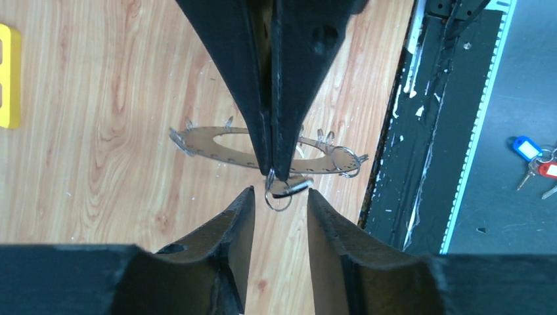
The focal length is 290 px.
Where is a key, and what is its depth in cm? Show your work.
Position in the image: (525, 147)
Opposite edges: (516, 139), (536, 156)
Span in pixels = √((536 - 516)² + (156 - 139)²) = 26 px
Physical span ≈ 3.8 cm
Depth = focal length · physical span / span in pixels = 290 · 3.8 / 26 = 42.4 cm
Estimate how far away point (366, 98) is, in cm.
39.1
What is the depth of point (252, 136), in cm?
11.7
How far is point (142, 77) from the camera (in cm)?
38.0
